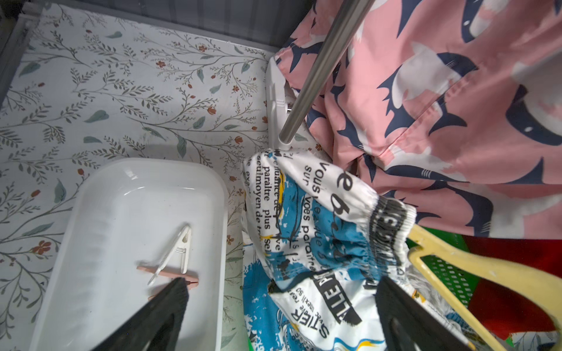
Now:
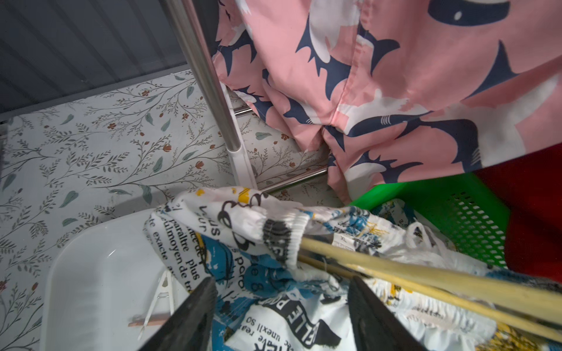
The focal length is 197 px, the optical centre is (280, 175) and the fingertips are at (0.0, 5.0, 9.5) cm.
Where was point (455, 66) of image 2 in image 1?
[502, 159]
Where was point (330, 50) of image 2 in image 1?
[404, 100]
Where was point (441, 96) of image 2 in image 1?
[481, 175]
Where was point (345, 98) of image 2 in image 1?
[399, 142]
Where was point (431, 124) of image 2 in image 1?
[455, 190]
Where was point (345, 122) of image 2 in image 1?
[390, 160]
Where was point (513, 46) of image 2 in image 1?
[550, 164]
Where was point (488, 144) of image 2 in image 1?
[498, 222]
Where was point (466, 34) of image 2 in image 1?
[525, 143]
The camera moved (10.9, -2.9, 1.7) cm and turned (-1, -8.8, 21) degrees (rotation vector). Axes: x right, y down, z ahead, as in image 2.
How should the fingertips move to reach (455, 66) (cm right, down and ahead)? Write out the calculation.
Match in image 1: (502, 159)
Lens distortion: small
Without the rotation = (502, 159) rotated by (1, 8.8, -21) degrees = (559, 49)
Disparity in x = 559 - 455 = 104 px
Pixels from centre = 559 - 280 = 279 px
Depth = (focal length * move right - pixels from centre * move ahead) / disparity = (197 * 10.9 - 279 * 1.7) / 104 = (2147.3 - 474.3) / 104 = 1673 / 104 = 16.1 cm
Right of the camera ~ 14.3 cm
Down from the camera ~ -8.3 cm
From the fingertips = (right, down, depth) - fingertips = (14.3, -8.3, 16.1) - (0.0, 5.0, 9.5) = (14.3, -13.3, 6.6) cm
Between the fingers? no
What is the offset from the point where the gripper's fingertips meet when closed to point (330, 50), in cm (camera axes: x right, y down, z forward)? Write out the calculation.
Match in image 1: (404, 100)
Lens distortion: small
Without the rotation = (404, 100) rotated by (1, 8.8, -21) degrees = (410, 38)
Disparity in x = 410 - 330 = 80 px
Pixels from centre = 410 - 280 = 130 px
Depth = (focal length * move right - pixels from centre * move ahead) / disparity = (197 * 10.9 - 130 * 1.7) / 80 = (2147.3 - 221) / 80 = 1926.3 / 80 = 24.1 cm
Right of the camera ~ 6.1 cm
Down from the camera ~ -14.3 cm
From the fingertips = (right, down, depth) - fingertips = (6.1, -14.3, 24.1) - (0.0, 5.0, 9.5) = (6.1, -19.3, 14.6) cm
Between the fingers? no
